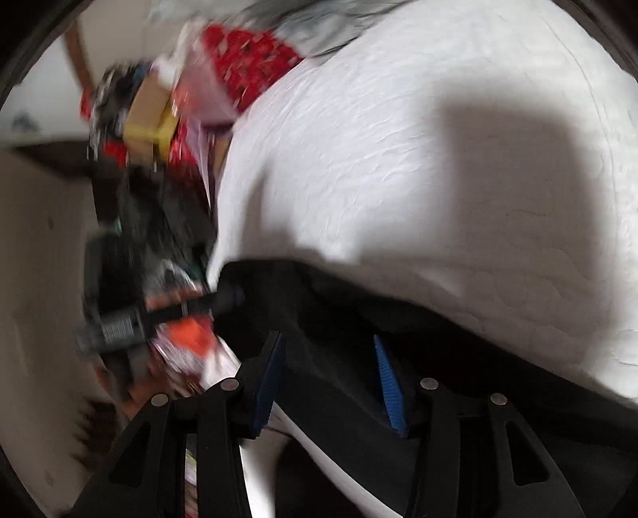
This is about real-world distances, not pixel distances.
straight-line distance pixel (320, 341) to pixel (478, 314) - 10.1 centimetres
range delta pixel (478, 314) minus pixel (523, 360) - 2.1 centimetres
shallower of pixel (430, 308) and pixel (158, 273) - pixel (430, 308)
distance pixel (430, 308) to pixel (164, 282) - 65.2 centimetres
camera depth of pixel (320, 341) - 15.9 centimetres
pixel (164, 282) or pixel (259, 415) in front - pixel (259, 415)
true distance pixel (259, 415) to pixel (158, 273) - 65.0 centimetres
